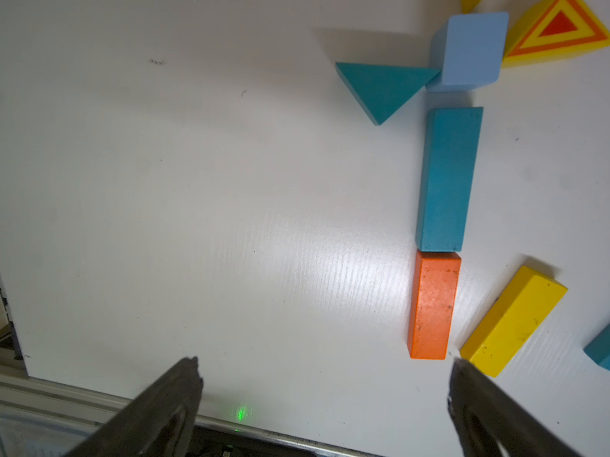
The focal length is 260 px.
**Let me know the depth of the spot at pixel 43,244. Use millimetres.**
Approx. 249 mm

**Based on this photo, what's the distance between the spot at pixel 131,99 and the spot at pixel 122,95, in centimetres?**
Approx. 0.6 cm

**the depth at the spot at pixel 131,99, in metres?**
Approx. 0.194 m

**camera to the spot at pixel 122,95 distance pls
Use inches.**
Approx. 7.6 in

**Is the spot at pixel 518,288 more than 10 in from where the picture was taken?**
No

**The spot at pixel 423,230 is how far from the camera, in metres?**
Approx. 0.175 m

